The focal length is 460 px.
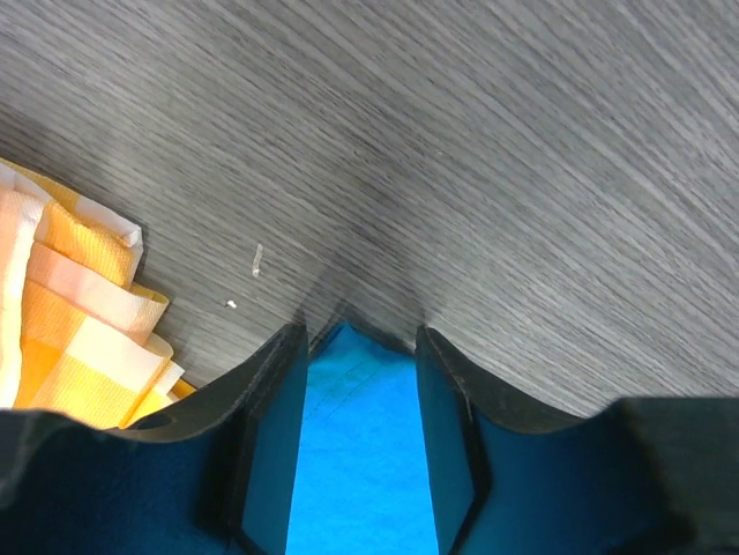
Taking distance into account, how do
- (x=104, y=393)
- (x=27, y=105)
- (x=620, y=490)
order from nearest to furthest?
(x=620, y=490)
(x=27, y=105)
(x=104, y=393)

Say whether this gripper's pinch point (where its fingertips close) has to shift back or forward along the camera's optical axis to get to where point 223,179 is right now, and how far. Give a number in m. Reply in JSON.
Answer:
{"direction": "back", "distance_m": 0.021}

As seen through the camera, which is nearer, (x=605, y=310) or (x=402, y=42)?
(x=402, y=42)

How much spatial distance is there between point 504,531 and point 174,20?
0.424 ft

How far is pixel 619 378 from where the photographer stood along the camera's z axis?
0.556 feet

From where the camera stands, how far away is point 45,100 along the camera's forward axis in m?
0.116

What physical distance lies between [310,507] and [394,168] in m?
0.141

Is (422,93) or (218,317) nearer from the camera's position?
(422,93)

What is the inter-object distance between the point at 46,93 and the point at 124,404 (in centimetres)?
9.3

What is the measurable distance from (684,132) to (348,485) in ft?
0.555

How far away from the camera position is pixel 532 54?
120mm

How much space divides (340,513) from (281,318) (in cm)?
9.6

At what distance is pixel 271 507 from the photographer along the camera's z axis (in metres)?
0.092

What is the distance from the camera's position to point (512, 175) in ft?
0.439

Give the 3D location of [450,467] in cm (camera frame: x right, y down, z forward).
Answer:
(1.6, 3.6, 8.7)

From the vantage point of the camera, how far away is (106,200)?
12.9 cm

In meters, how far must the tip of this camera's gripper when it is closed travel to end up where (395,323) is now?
0.013

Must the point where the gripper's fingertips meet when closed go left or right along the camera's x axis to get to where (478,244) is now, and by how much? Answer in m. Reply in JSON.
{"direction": "right", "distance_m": 0.037}

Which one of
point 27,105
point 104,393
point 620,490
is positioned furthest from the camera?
point 104,393

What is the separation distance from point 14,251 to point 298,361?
75 mm

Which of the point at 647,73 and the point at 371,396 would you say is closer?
the point at 647,73

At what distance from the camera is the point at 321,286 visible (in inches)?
5.70

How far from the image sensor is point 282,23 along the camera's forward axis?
0.371ft

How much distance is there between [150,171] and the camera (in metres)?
0.126

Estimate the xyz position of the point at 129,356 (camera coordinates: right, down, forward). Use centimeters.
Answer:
(-7.4, 2.3, 13.8)

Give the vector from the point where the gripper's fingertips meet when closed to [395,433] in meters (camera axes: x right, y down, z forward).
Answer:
(0.013, 0.040, 0.023)

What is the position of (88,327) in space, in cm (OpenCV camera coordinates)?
(-8.4, 1.4, 13.4)
